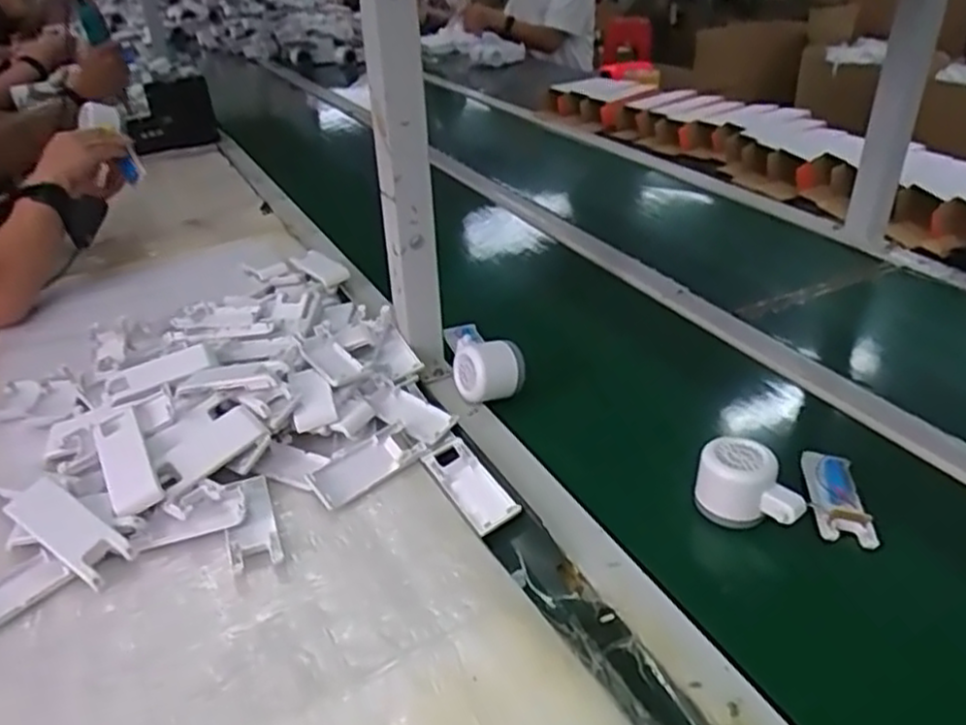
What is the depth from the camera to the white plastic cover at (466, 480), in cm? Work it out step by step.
Edge pixels: (439, 446), (503, 524)
Real span across the line of sight ≈ 8.5 cm
Apparent span = √((503 − 439)² + (524 − 446)²) = 101 px
Focal length ≈ 730 px
Distance from the camera = focal length × real span ÷ apparent span = 730 × 8.5 ÷ 101 = 61.4 cm
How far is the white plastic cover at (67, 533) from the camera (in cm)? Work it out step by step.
Edge pixels: (0, 493), (102, 583)
Real span across the line of sight ≈ 10.3 cm
Apparent span = √((102 − 0)² + (583 − 493)²) = 136 px
Distance from the camera = focal length × real span ÷ apparent span = 730 × 10.3 ÷ 136 = 55.3 cm
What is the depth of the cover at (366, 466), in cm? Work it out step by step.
Edge pixels: (317, 495), (409, 435)
Real span across the line of sight ≈ 9.6 cm
Apparent span = √((409 − 317)² + (495 − 435)²) = 110 px
Distance from the camera = focal length × real span ÷ apparent span = 730 × 9.6 ÷ 110 = 63.7 cm
